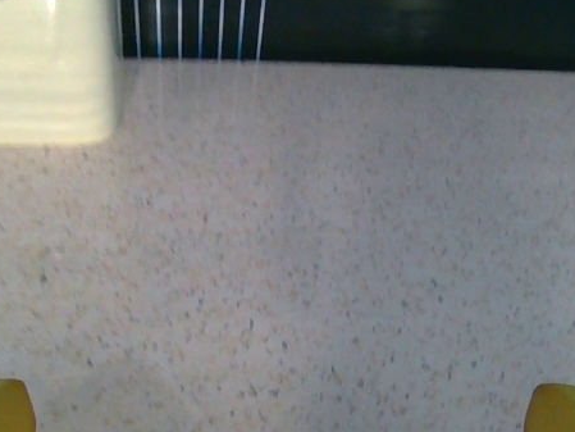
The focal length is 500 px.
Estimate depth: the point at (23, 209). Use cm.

~28.2 centimeters

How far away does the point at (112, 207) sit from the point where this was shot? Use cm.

~29.3 centimeters

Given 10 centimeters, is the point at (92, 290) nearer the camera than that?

no

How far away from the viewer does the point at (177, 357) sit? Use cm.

~22.7 centimeters

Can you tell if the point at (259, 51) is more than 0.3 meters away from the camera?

yes

